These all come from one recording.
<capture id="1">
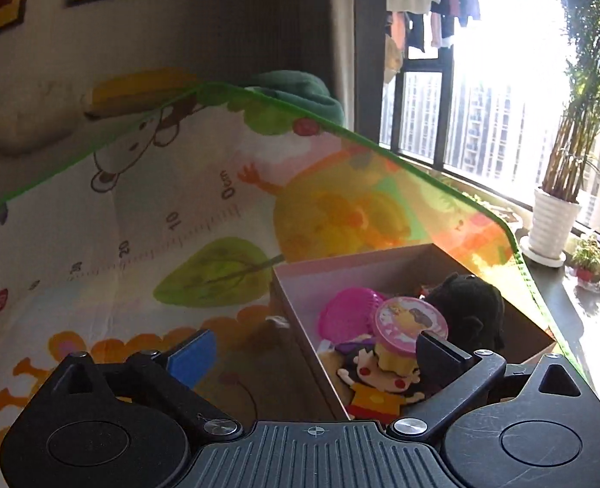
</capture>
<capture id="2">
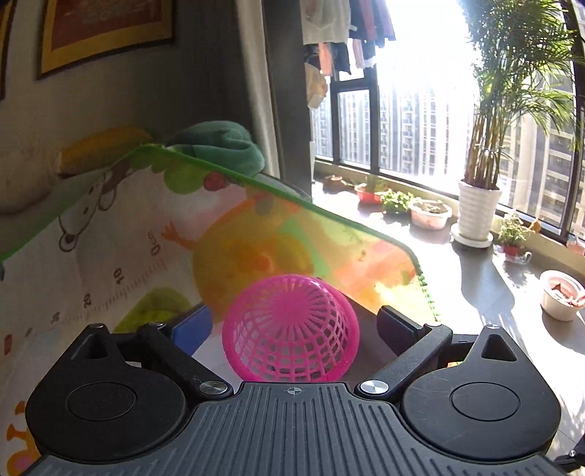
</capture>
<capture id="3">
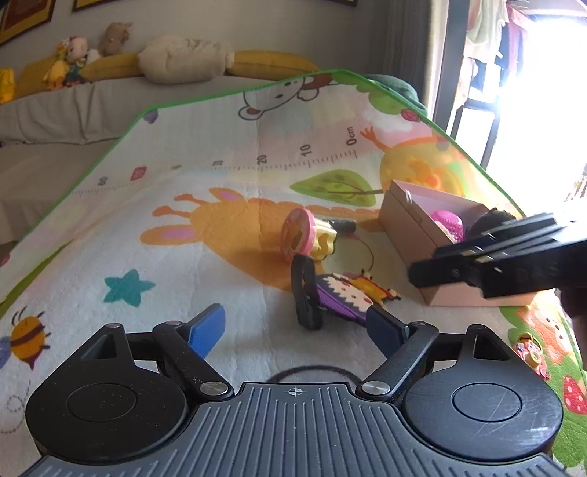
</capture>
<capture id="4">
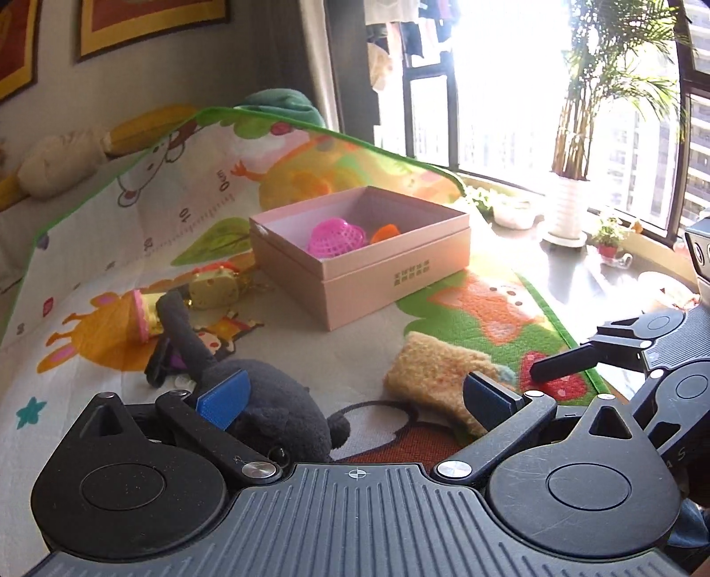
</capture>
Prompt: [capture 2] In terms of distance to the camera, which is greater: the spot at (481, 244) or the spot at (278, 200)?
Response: The spot at (481, 244).

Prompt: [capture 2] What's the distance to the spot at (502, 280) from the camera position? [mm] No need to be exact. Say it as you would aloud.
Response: One thousand two hundred forty-one millimetres.

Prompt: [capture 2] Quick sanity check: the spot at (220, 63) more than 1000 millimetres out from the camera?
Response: No.

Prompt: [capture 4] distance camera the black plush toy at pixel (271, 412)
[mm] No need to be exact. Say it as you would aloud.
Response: One hundred twenty-seven millimetres.

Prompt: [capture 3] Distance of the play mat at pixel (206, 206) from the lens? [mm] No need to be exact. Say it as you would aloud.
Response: Three hundred forty-two millimetres.

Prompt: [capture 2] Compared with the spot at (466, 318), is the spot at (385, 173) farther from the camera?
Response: Yes.

